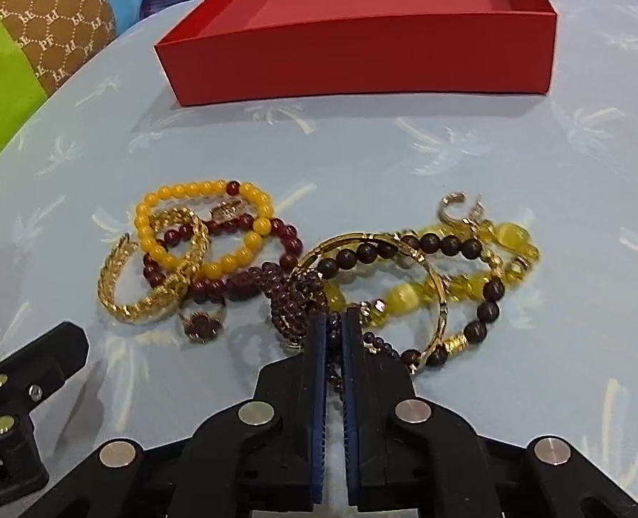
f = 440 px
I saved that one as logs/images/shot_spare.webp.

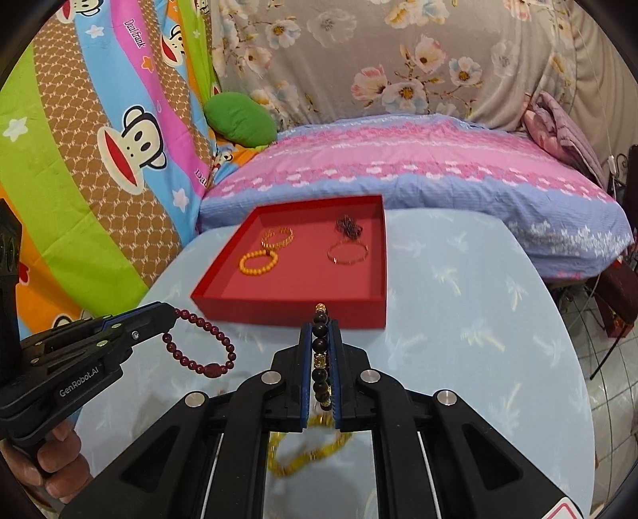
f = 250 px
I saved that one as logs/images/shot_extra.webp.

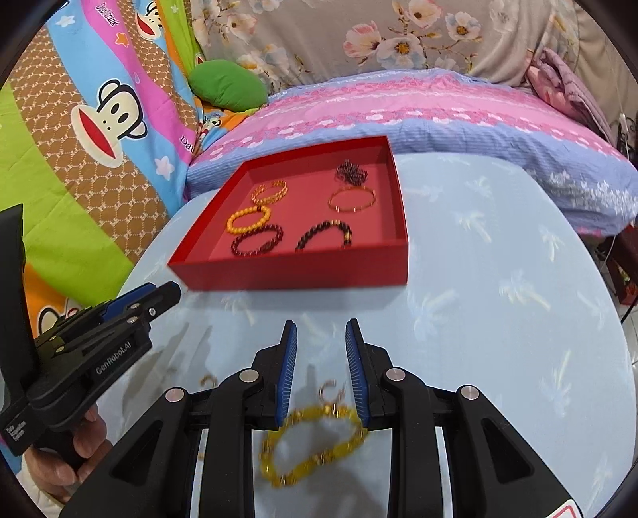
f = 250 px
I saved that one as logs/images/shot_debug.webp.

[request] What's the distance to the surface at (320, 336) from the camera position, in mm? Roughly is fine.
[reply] 191 mm
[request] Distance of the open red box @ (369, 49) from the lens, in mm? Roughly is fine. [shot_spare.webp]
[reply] 221 mm
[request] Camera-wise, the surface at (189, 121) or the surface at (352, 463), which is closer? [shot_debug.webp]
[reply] the surface at (352, 463)
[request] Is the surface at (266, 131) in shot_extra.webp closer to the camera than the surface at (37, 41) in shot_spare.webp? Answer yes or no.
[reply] no
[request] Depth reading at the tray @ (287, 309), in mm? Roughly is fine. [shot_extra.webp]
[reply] 259 mm
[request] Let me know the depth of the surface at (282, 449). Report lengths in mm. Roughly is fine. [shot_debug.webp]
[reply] 136 mm
